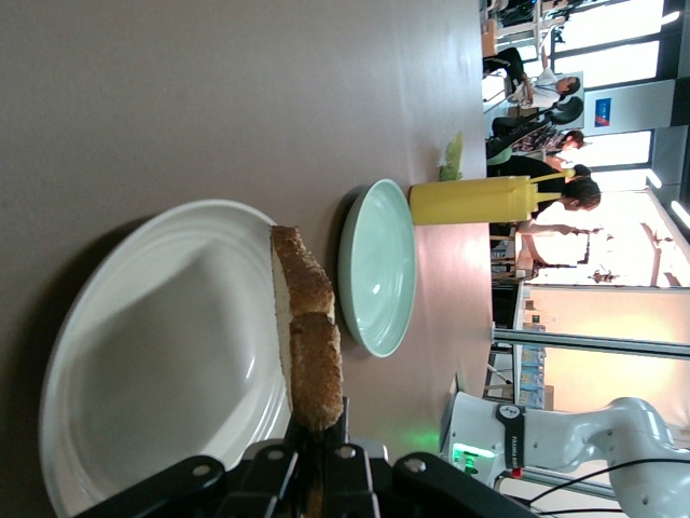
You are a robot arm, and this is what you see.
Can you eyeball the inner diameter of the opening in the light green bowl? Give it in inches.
7.5 inches
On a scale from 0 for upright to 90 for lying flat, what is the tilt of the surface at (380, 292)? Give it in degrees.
86°
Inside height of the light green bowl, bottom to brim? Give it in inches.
0.9 inches
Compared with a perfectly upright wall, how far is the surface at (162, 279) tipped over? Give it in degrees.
87°
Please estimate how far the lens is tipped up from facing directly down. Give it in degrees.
64°
